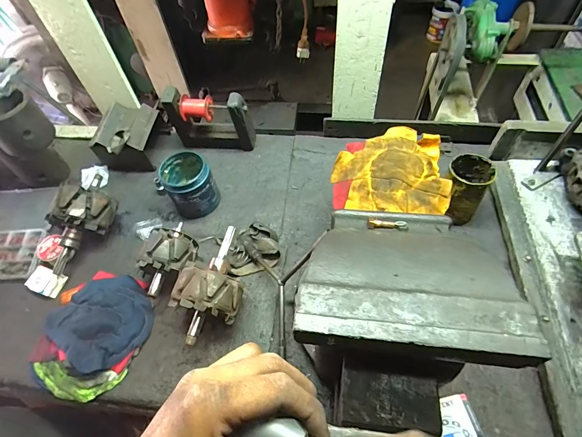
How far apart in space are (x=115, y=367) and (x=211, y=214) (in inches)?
12.09

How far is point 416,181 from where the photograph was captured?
0.48 m

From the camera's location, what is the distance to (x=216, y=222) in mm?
670

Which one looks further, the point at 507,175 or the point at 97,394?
the point at 507,175

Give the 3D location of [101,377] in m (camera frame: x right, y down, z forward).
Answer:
(-0.294, 0.247, 0.523)

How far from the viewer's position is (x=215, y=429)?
18.2cm

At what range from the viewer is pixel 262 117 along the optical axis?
41.96 inches

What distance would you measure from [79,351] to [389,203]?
1.708 feet

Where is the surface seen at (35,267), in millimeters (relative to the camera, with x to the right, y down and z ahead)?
(-482, 92, 636)

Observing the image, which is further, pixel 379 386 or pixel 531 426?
pixel 531 426

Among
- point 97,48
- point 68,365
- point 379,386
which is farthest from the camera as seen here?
point 97,48

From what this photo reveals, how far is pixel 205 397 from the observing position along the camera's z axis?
0.613ft

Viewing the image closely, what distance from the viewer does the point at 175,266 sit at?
55.5 cm

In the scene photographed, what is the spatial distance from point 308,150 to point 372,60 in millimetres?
240

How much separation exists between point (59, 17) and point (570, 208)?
1123 millimetres

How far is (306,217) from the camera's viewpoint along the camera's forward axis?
674 millimetres

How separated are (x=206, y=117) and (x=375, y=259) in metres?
0.52

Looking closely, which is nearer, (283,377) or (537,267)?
(283,377)

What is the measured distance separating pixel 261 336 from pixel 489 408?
342 millimetres

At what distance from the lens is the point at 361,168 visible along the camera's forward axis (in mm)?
509

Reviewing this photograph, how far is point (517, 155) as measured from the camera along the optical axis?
675 millimetres

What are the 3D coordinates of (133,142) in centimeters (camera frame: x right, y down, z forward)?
(-32.6, -15.6, 69.7)

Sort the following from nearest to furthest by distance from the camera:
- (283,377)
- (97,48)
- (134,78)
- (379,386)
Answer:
(283,377) → (379,386) → (97,48) → (134,78)
